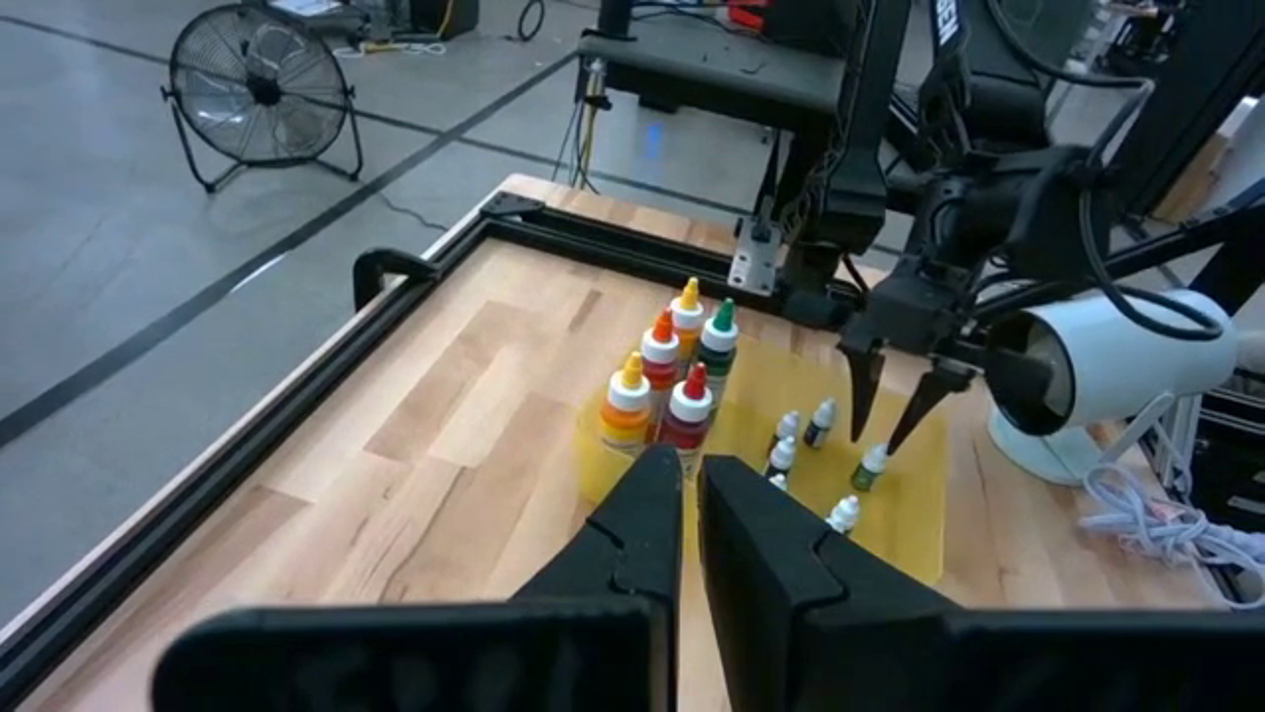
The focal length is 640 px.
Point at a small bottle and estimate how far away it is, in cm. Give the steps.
Position in the image: (625, 408)
Edge pixels: (617, 449), (637, 352)
Size in pixels = √((637 − 617)² + (449 − 352)²) = 99 px
True size ≈ 6.8 cm
Distance from the camera = focal length × true size / size in pixels = 640 × 6.8 / 99 = 44.0 cm
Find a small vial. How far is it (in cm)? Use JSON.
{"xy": [872, 465], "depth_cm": 50.7}
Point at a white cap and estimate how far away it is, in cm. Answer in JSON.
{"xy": [844, 513], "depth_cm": 45.2}
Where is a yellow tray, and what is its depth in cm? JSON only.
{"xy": [779, 384], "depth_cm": 57.2}
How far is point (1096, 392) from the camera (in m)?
0.491
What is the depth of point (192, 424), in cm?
153.6
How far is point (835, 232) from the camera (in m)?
0.632
